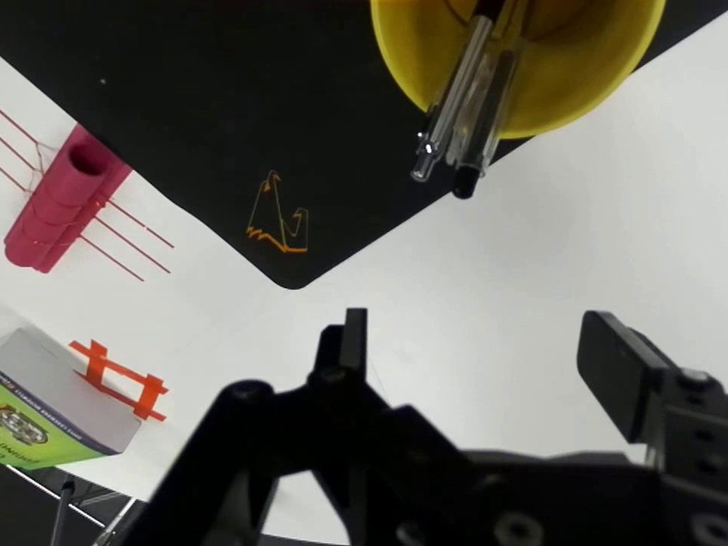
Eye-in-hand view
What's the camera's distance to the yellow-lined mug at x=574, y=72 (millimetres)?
194 millimetres.
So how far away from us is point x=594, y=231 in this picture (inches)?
Roughly 12.5 inches.
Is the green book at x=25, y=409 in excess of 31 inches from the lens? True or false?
false
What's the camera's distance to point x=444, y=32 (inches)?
Approximately 8.9 inches.
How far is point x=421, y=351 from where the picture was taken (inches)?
Roughly 17.0 inches.
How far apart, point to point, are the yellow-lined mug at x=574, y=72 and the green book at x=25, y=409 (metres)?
That's roughly 0.664 metres.
